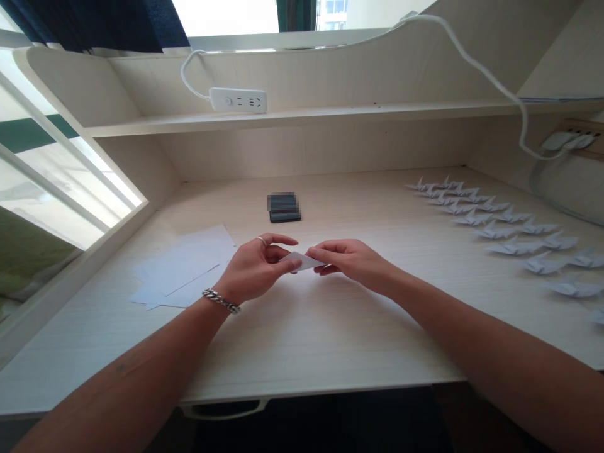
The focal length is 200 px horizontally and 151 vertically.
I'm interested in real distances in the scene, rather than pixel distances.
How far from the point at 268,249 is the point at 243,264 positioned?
5.2 cm

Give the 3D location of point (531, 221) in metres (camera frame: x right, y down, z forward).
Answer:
(0.447, -0.013, 0.406)

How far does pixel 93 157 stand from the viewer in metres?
0.461

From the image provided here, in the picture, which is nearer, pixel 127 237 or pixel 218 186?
pixel 127 237

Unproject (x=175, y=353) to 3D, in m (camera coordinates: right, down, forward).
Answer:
(-0.120, 0.161, 0.182)

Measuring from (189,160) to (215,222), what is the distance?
0.337 meters

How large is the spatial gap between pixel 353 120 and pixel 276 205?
0.402 metres

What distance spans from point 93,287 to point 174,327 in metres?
0.240

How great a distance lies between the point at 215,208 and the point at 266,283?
0.378 m

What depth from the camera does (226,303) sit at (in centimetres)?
21.4

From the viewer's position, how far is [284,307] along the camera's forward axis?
0.286 m

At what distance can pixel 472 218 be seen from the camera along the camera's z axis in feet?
1.402

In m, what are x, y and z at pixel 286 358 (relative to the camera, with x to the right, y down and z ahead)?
(-0.019, 0.209, 0.233)

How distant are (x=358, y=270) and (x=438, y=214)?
35.3cm

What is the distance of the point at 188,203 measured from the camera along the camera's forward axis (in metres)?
0.535

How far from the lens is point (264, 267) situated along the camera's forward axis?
23.2 centimetres

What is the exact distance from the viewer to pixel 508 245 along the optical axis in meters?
0.368

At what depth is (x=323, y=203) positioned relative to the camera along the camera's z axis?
54.9 cm

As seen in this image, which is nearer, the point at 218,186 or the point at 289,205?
the point at 289,205

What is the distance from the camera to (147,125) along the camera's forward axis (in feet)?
1.300
